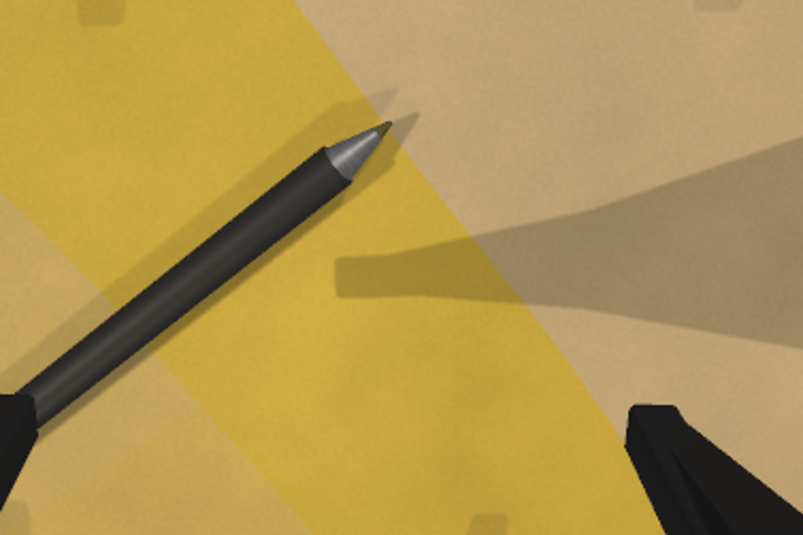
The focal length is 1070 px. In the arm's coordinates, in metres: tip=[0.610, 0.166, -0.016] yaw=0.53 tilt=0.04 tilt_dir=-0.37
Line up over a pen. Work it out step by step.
Pen: at (201, 271)
Going straight down, the gripper lands at: (326, 287)
Gap right in the image ≈ -0.020 m
Gap up in the image ≈ 0.007 m
Image right, in the arm's axes = (cos(yaw), sin(yaw)) = (cos(0.53), sin(0.53)) = (0.863, 0.506)
Image up, in the arm's axes = (-sin(yaw), cos(yaw)) = (-0.506, 0.863)
Move = gap right · image right + gap up · image up = -0.020 · (0.863, 0.506) + 0.007 · (-0.506, 0.863) = (-0.021, -0.004) m
Target = tip + move = (0.610, 0.166) + (-0.021, -0.004) = (0.589, 0.162) m
Distance to move = √((-0.021)² + (-0.004)²) = 0.021 m
Lined up before the move (within 0.02 m)? 0.021 ≥ 0.02, so no
